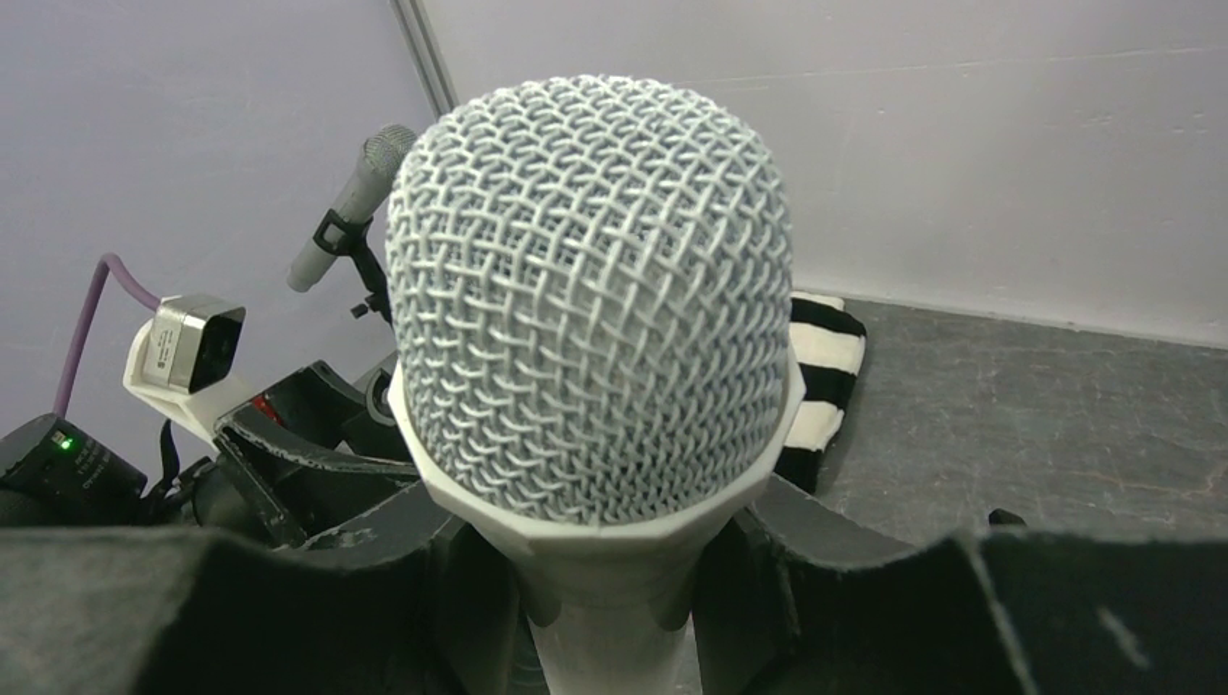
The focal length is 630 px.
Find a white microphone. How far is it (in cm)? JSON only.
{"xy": [594, 391], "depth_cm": 6.5}
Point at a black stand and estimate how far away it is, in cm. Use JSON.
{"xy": [351, 246], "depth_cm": 60.6}
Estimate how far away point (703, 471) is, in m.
0.072
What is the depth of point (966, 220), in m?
0.613
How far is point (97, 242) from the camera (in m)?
0.626
